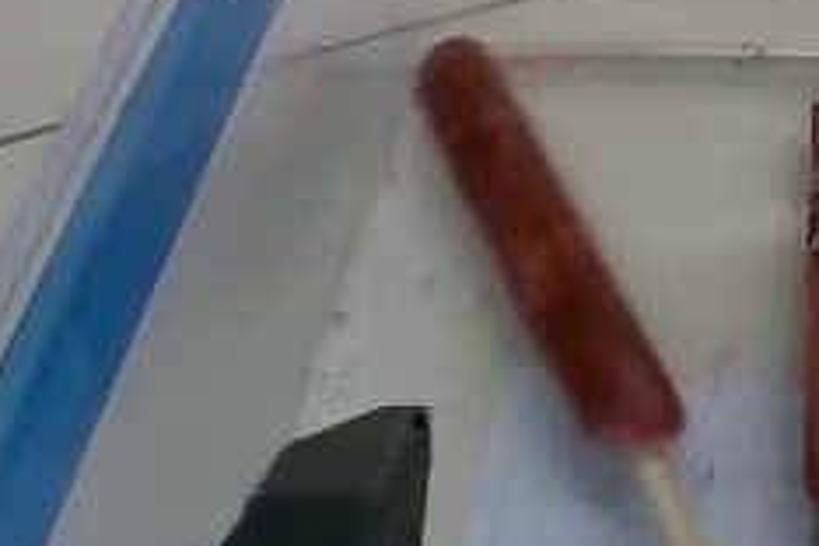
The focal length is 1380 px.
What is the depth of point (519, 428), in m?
0.215
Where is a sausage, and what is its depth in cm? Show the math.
Pixel: (565, 295)
Edge pixels: (503, 272), (582, 228)
Span in the image = sqrt((582 - 503)^2 + (272 - 228)^2) = 90 px
Real span ≈ 1.5 cm
Depth = focal length * real span / span in the image = 1380 * 1.5 / 90 = 23.0 cm
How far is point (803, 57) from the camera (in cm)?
25.1
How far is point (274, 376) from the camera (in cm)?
23.1
